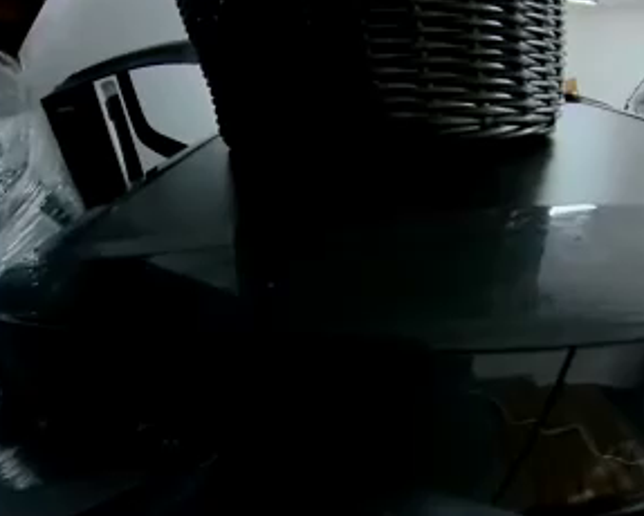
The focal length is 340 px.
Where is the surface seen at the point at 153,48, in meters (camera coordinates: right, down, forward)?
(-0.428, -0.599, 0.789)

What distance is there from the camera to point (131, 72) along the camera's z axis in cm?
76.6

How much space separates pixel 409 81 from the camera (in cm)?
19.9

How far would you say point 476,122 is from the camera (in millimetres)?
207

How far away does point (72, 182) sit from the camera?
531 millimetres

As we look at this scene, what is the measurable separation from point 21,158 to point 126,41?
1.124m

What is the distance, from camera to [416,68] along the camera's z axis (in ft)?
0.641

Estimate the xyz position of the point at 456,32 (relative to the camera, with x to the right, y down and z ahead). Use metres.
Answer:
(0.085, -0.131, 0.187)

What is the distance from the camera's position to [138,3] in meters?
1.059

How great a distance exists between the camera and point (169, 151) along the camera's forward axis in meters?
0.868

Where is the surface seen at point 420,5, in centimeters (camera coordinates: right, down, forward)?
(6.4, -14.4, 18.0)

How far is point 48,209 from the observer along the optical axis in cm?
42.3

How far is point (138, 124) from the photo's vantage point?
2.704 feet

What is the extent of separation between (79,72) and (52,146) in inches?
20.73
